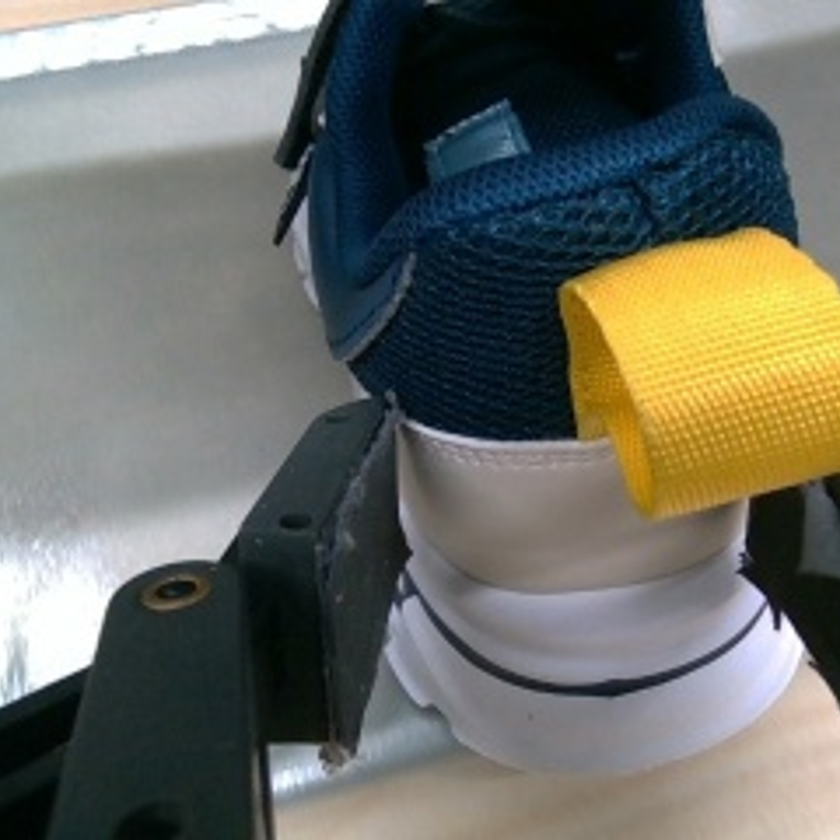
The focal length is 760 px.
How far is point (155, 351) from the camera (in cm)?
19.4
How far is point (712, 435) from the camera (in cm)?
7.4
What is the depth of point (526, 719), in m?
0.12
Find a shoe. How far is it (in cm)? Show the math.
Location: (544, 222)
Opposite edges: (401, 408), (839, 296)
Size in pixels = √((839 − 401)² + (408 − 296)²) = 452 px
Physical size ≈ 5.3 cm
Depth = focal length × physical size / size in pixels = 760 × 5.3 / 452 = 8.9 cm
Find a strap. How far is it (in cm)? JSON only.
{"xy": [722, 358], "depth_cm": 7.4}
